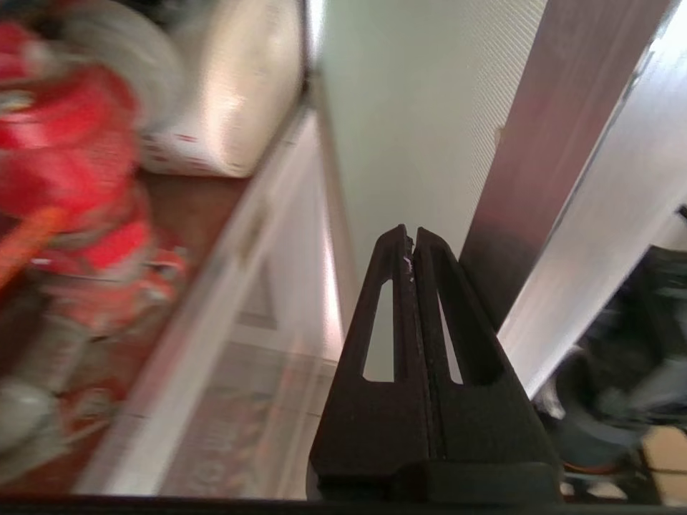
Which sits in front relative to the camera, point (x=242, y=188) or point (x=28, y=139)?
The nearer one is point (x=28, y=139).
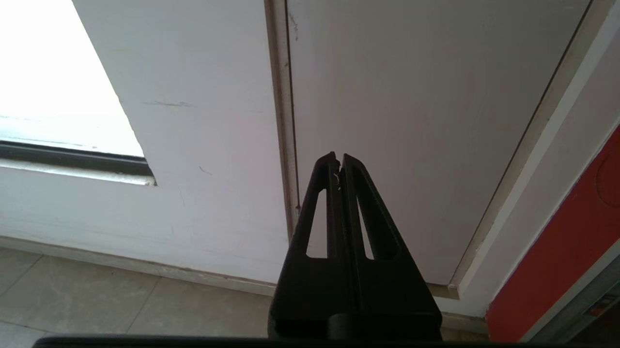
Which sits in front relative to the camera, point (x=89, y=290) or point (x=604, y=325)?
The nearer one is point (x=604, y=325).
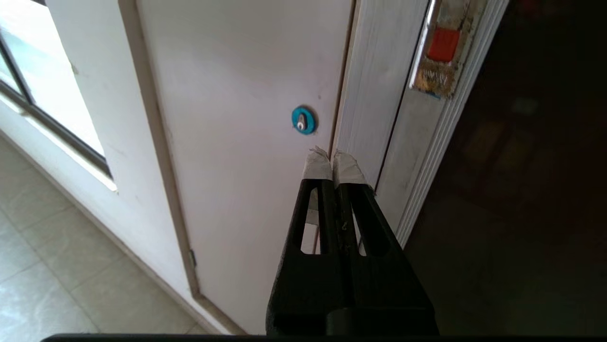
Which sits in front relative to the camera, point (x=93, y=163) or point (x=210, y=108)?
The nearer one is point (x=210, y=108).
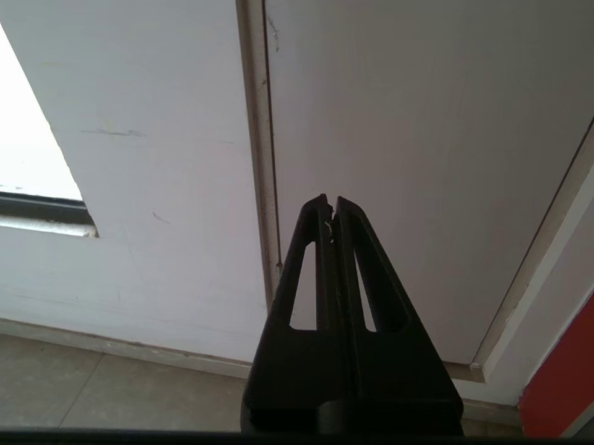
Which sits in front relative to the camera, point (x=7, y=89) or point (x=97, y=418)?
The nearer one is point (x=7, y=89).
